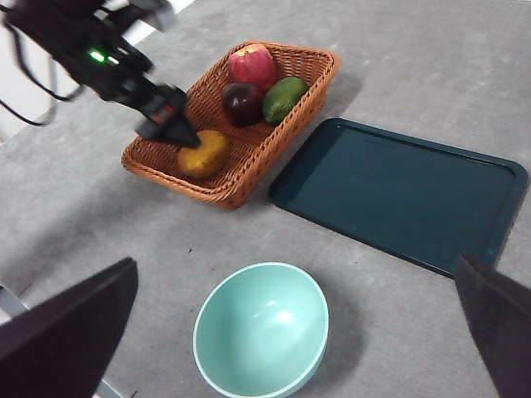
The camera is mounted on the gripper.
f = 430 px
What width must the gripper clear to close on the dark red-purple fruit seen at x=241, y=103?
The breadth of the dark red-purple fruit seen at x=241, y=103 is about 2 inches.
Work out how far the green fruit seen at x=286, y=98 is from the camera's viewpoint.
From the look of it, the green fruit seen at x=286, y=98 is 23 inches from the camera.
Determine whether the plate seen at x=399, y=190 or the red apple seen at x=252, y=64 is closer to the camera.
Between the plate seen at x=399, y=190 and the red apple seen at x=252, y=64, the one more in the foreground is the plate.
